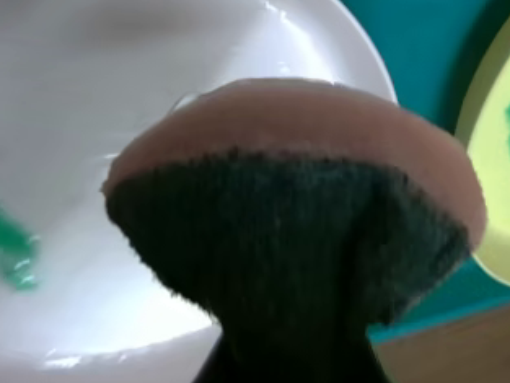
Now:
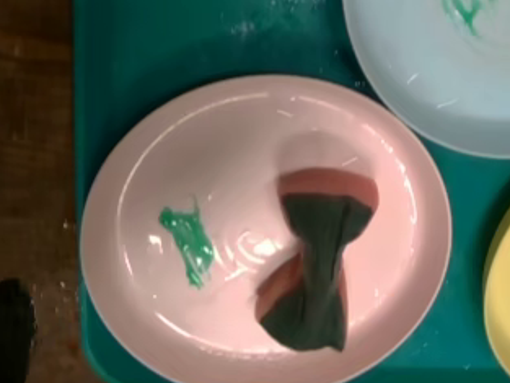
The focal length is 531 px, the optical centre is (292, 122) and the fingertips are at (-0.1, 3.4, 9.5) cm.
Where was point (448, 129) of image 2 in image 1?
out of view
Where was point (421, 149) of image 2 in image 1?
[330, 1]
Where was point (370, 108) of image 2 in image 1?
out of view
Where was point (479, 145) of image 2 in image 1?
out of view
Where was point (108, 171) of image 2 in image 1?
out of view
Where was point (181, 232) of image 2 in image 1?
out of view
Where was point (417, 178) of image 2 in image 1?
[335, 49]
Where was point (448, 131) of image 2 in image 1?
out of view
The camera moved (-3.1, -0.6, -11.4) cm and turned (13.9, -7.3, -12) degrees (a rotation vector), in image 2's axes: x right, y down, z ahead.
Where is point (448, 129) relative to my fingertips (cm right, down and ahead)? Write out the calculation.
In image 1: out of view, so can't triangulate
Depth by eye ~ 26.8 cm
Right of the camera = (x - centre x) * depth / focal length = (448 - 292) * 26.8 / 531 = 7.9 cm
Down from the camera = (y - centre y) * depth / focal length = (129 - 122) * 26.8 / 531 = 0.4 cm
From the fingertips = (right, down, depth) - fingertips = (7.9, 0.4, 26.8) - (-0.1, 3.4, 9.5) = (8.0, -3.0, 17.3) cm
Is that point where the fingertips would close? no
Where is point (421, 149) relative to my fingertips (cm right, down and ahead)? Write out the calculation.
In image 1: (330, 1)
Lens distortion: small
Without the rotation = (330, 1) rotated by (-13.9, 7.3, 12) degrees = (408, 148)
Disparity in x = 408 - 421 = -13 px
Pixels from centre = 408 - 292 = 116 px
Depth = (focal length * move right - pixels from centre * move ahead) / disparity = (531 * (-3.1) - 116 * (-11.4)) / (-13) = (-1646.1 - (-1322.4)) / (-13) = -323.7 / (-13) = 24.9 cm
Right of the camera = (x - centre x) * depth / focal length = (421 - 292) * 24.9 / 531 = 6.0 cm
Down from the camera = (y - centre y) * depth / focal length = (149 - 122) * 24.9 / 531 = 1.3 cm
From the fingertips = (right, down, depth) - fingertips = (6.0, 1.3, 24.9) - (-0.1, 3.4, 9.5) = (6.1, -2.1, 15.4) cm
Is that point where the fingertips would close? no
